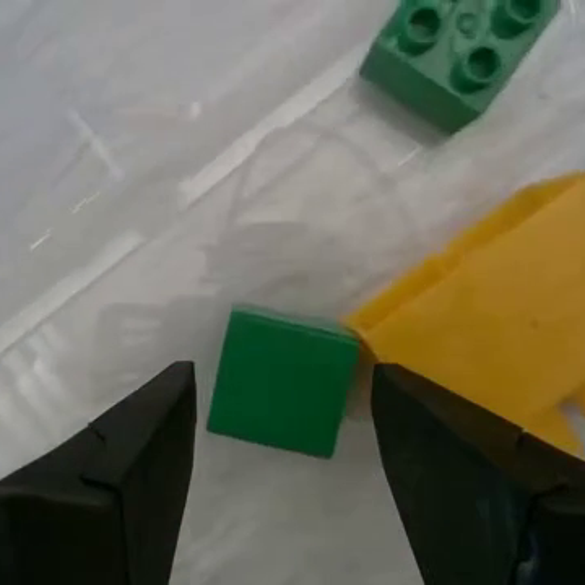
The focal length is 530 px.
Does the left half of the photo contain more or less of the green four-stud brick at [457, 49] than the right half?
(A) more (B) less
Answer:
B
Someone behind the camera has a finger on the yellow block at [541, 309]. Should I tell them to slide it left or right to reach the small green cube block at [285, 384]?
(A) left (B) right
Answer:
A
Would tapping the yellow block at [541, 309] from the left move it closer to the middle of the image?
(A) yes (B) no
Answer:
B
